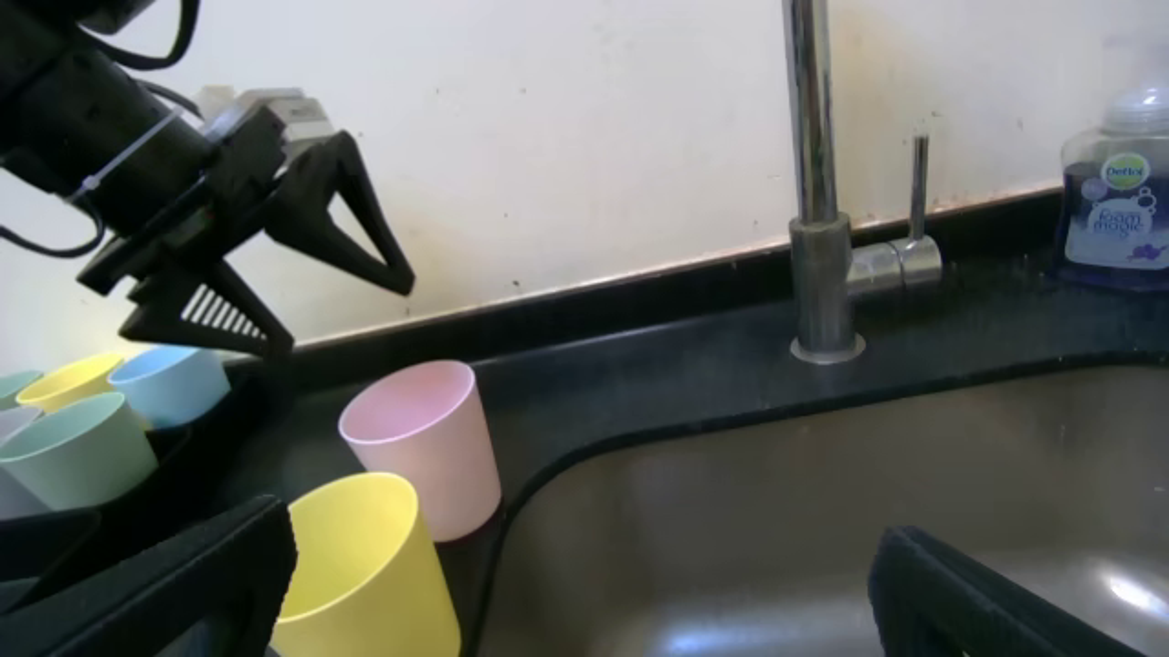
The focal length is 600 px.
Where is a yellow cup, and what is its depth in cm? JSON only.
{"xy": [368, 599], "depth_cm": 21.1}
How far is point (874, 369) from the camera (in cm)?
38.2
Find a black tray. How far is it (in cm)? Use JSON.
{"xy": [86, 541], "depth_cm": 35.5}
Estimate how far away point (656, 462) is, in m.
0.384
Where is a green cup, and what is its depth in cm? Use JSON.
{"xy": [79, 457], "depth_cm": 38.3}
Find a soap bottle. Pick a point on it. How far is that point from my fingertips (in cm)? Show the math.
Where the fingertips would meet: at (584, 546), depth ≈ 9.7 cm
Soap bottle: at (1115, 221), depth ≈ 38.4 cm
Forward = object depth - fingertip depth = 38.4 - 9.7 = 28.7 cm
Right of the fingertips ≈ 34.4 cm
Down from the fingertips ≈ -10.7 cm
Distance = √(forward² + right² + down²) = √(28.7² + 34.4² + (-10.7)²) = 46.1 cm
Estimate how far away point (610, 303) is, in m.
0.488
